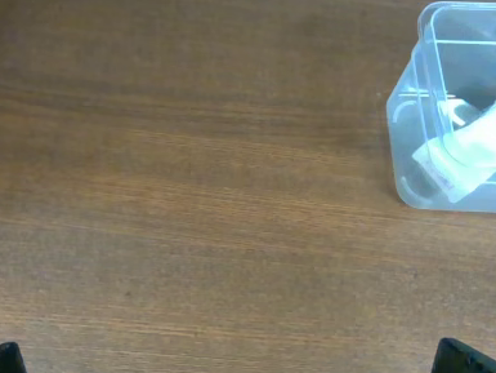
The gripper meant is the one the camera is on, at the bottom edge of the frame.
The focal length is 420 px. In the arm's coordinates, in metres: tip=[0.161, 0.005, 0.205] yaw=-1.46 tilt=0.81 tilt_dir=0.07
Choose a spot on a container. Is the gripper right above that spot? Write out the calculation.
Container: pixel (494, 45)
Going straight down, the gripper lands at: (218, 368)
Error right in the picture ~ 0.219 m
Error up in the picture ~ 0.247 m
Picture right, in the arm's axes = (cos(yaw), sin(yaw)) = (cos(-1.46), sin(-1.46)) = (0.111, -0.994)
Picture up, in the arm's axes = (-sin(yaw), cos(yaw)) = (0.994, 0.111)
Move = error right * picture right + error up * picture up = 0.219 * (0.111, -0.994) + 0.247 * (0.994, 0.111) = (0.270, -0.190) m
Goal = tip + move = (0.161, 0.005) + (0.270, -0.190) = (0.431, -0.185) m
Distance to move = sqrt(0.270**2 + (-0.190)**2) = 0.330 m
Lined up (within 0.02 m)? 0.330 >= 0.02, so no
